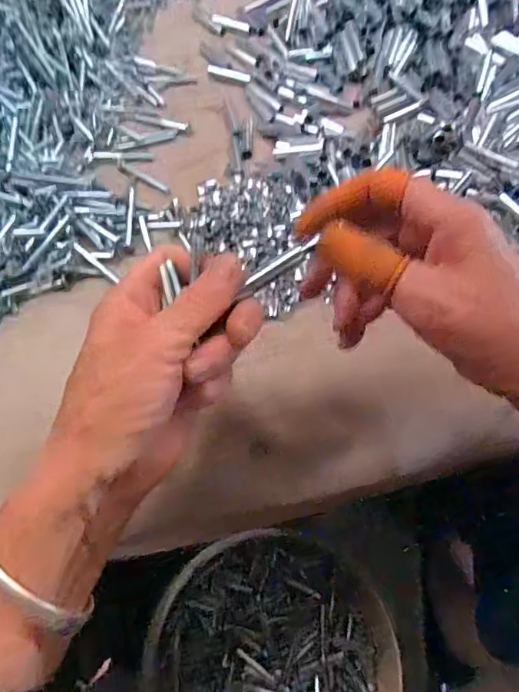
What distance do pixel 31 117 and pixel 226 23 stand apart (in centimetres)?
24.1

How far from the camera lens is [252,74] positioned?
0.475m

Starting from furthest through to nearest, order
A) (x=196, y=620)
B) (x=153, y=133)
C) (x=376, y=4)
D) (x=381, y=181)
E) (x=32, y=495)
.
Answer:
(x=196, y=620)
(x=376, y=4)
(x=153, y=133)
(x=381, y=181)
(x=32, y=495)

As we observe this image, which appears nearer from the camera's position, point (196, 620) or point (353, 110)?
point (353, 110)

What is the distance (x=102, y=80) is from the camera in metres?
0.462

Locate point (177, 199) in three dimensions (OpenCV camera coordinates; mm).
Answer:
(-66, -119, 393)

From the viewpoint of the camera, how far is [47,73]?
439 mm

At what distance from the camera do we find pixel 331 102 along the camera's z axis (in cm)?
45.8

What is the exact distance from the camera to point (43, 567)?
7.53 inches

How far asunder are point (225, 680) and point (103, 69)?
63.6 cm

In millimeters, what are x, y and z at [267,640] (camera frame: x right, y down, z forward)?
(9, 323, 530)

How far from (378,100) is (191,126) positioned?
0.181 metres

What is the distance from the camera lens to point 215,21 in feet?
1.701

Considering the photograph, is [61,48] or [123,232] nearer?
[123,232]

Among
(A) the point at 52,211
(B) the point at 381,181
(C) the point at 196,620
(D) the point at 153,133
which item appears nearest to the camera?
(B) the point at 381,181

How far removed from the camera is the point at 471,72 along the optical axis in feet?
1.506

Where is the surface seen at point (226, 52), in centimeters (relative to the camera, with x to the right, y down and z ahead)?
(-3.3, -30.1, 49.7)

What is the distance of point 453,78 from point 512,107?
0.063 meters

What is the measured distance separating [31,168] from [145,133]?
11.3cm

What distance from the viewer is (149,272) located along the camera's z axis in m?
0.246

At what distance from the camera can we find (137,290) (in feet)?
0.786

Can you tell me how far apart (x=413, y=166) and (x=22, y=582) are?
397mm

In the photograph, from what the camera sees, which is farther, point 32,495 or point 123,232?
point 123,232
